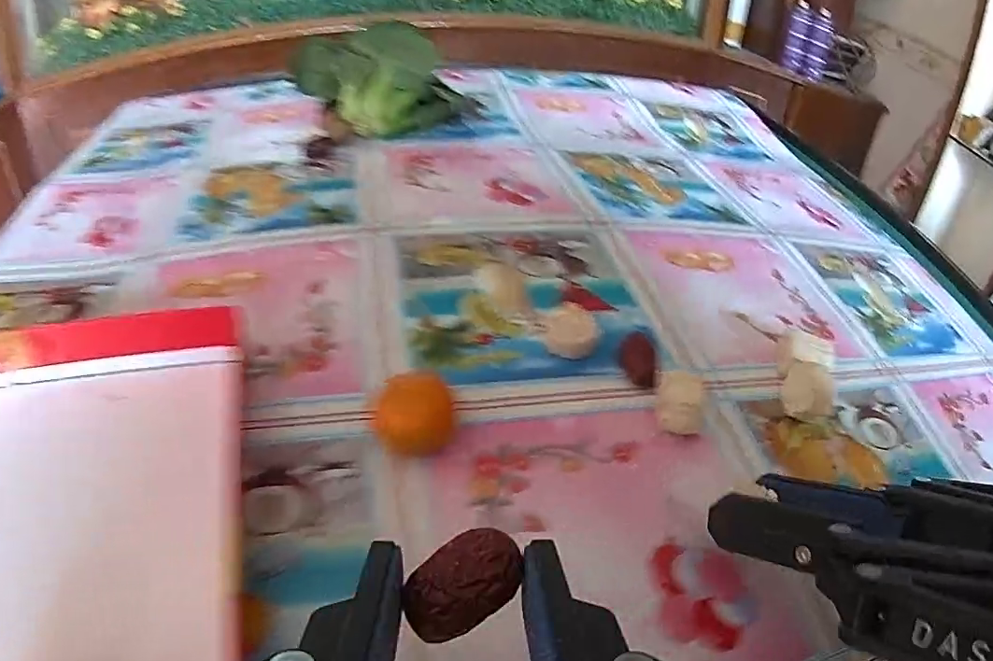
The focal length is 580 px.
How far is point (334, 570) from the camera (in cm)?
17.7
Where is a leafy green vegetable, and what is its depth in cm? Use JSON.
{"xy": [376, 77], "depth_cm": 39.6}
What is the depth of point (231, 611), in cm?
15.1
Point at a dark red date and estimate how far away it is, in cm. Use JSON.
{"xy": [462, 583], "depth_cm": 11.0}
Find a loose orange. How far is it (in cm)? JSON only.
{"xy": [414, 411], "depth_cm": 19.6}
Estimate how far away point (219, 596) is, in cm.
16.2
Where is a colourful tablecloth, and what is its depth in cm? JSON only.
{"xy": [559, 193], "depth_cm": 36.7}
